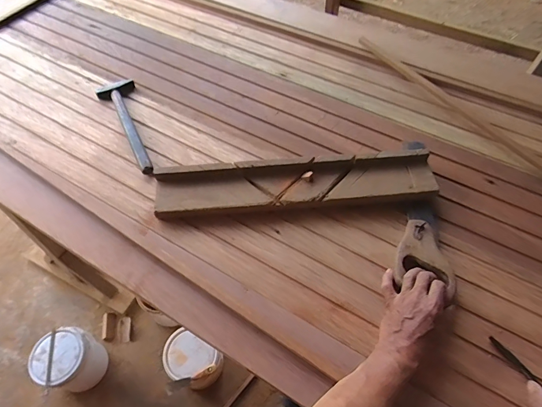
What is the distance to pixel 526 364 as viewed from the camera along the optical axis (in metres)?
0.543

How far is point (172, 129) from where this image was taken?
0.795 m

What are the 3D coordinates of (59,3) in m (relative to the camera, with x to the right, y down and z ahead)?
(-0.644, -0.605, 1.077)

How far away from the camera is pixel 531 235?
653 mm

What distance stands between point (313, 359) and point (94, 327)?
1.171m

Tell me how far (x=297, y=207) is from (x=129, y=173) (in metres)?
0.351

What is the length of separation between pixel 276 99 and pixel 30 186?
55.3 centimetres

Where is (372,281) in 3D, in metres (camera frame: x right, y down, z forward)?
(0.170, 0.131, 0.607)

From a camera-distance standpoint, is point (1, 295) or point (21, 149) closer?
point (21, 149)

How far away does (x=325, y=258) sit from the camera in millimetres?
633

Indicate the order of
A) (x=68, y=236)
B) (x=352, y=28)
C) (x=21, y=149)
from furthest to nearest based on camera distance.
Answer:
(x=352, y=28)
(x=21, y=149)
(x=68, y=236)

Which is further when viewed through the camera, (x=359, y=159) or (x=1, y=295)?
(x=1, y=295)

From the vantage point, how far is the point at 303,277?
614 mm

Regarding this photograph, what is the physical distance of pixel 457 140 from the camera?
77.9cm

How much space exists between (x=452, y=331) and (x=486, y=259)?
0.151 meters

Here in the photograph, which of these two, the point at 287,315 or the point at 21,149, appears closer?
the point at 287,315

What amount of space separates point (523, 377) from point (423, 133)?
0.484 metres

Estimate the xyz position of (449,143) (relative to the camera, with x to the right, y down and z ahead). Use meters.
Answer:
(0.383, -0.129, 0.778)

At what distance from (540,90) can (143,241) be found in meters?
0.940

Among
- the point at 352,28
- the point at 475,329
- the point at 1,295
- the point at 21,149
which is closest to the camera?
the point at 475,329

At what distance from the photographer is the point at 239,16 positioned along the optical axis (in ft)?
3.371

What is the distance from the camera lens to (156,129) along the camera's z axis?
2.604 ft

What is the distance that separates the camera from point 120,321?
1409mm
